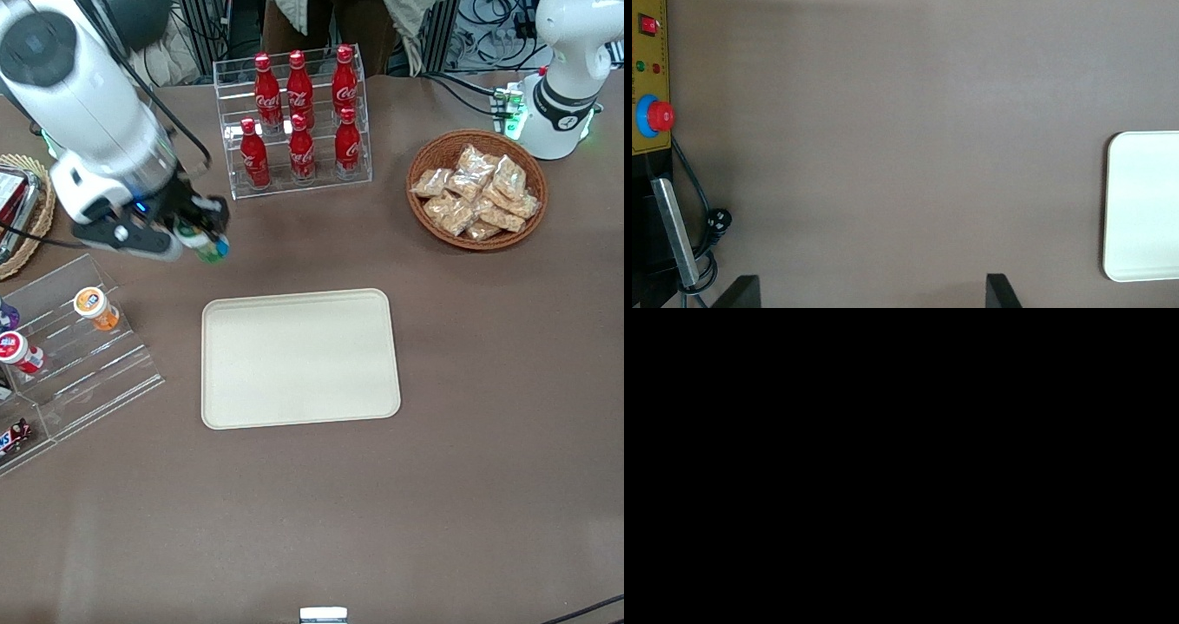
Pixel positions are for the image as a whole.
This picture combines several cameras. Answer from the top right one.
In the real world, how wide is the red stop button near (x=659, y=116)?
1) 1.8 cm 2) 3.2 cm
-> 2
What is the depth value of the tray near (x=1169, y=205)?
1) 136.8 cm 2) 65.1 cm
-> 2
